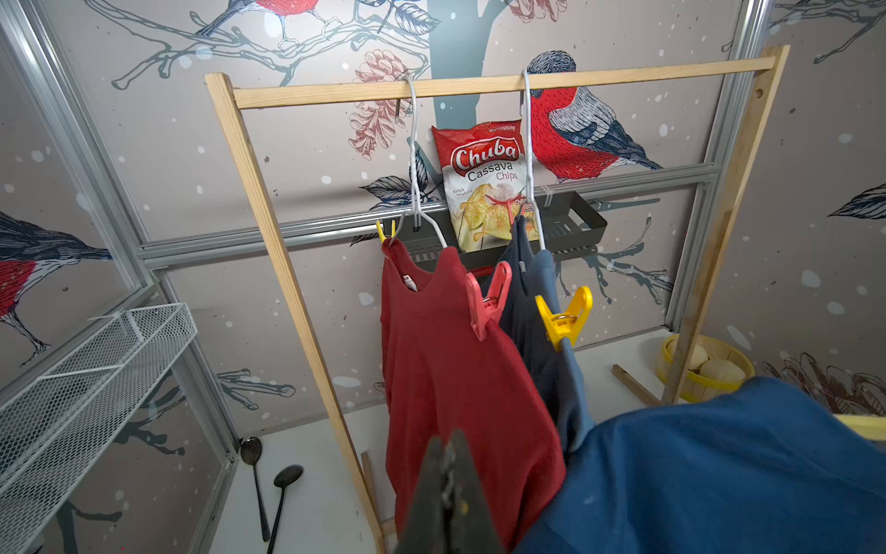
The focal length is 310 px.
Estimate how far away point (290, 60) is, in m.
0.50
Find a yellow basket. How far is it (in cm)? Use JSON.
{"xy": [699, 387], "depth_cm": 65.2}
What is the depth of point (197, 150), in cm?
50.5
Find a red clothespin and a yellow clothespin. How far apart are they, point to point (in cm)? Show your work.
Red clothespin: at (487, 306), depth ≈ 19.2 cm
Yellow clothespin: at (564, 324), depth ≈ 18.6 cm
Gap across the image ≈ 4.6 cm
Depth gap = 19.2 − 18.6 = 0.6 cm
Straight-line distance = √(gap across the image² + depth gap²) = √(4.6² + 0.6²) = 4.6 cm
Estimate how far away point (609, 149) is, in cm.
70.5
